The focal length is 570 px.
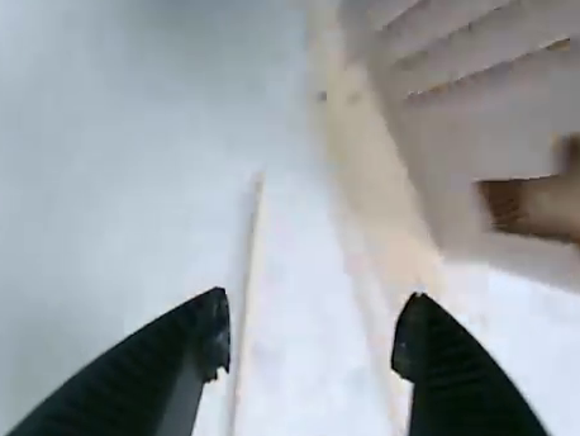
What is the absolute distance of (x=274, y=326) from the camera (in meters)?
0.262

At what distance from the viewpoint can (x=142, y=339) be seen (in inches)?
4.39

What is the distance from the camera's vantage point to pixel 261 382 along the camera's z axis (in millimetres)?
261

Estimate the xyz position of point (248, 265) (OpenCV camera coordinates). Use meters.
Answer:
(-0.019, 0.022, 0.258)

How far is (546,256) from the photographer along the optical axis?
0.203 meters

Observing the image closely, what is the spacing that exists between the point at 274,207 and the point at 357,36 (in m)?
0.089

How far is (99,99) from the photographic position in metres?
0.241

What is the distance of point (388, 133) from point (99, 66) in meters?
0.133

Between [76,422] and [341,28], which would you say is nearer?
[76,422]

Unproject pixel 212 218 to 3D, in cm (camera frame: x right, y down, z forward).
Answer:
(-3.5, 0.0, 25.3)

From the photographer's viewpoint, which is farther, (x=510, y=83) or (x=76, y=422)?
(x=510, y=83)

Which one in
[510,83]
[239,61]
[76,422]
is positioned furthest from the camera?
[239,61]

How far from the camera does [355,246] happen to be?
10.57 inches

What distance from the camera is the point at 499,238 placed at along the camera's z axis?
226 mm

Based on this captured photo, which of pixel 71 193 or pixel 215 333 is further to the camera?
pixel 71 193

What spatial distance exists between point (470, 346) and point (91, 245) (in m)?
0.177

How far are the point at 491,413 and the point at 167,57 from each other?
204mm

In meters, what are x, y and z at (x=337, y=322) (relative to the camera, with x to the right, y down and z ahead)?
(0.022, 0.049, 0.268)

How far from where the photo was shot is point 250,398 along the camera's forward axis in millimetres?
261

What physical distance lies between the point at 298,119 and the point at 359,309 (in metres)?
0.093

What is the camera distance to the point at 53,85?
0.777 feet

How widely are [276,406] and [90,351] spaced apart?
0.087 meters

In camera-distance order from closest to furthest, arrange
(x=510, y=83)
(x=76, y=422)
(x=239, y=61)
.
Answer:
(x=76, y=422)
(x=510, y=83)
(x=239, y=61)
